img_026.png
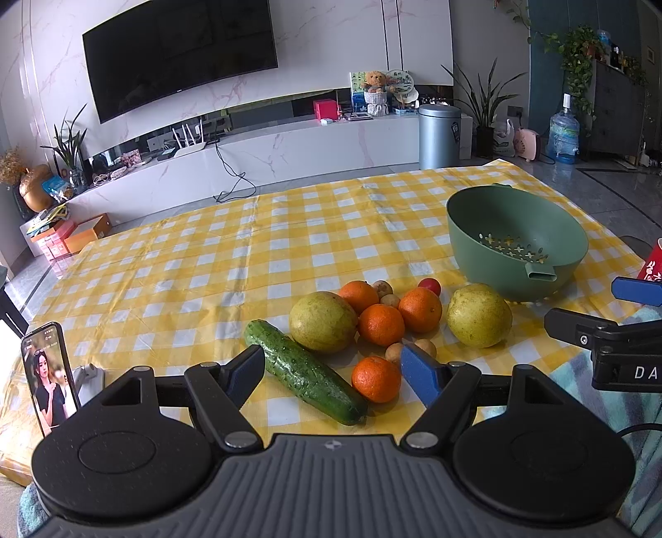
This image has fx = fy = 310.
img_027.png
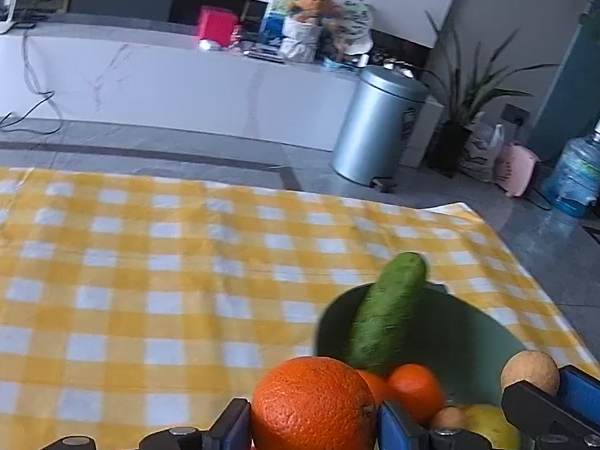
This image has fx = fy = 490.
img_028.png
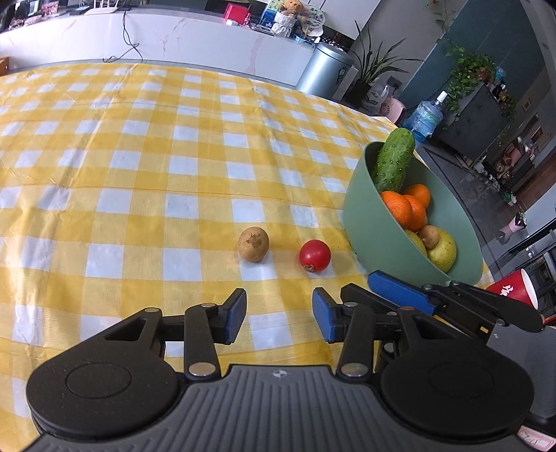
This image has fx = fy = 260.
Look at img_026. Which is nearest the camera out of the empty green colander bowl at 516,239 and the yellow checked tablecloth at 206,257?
The empty green colander bowl is closer.
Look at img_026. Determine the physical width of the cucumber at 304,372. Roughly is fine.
4 centimeters wide.
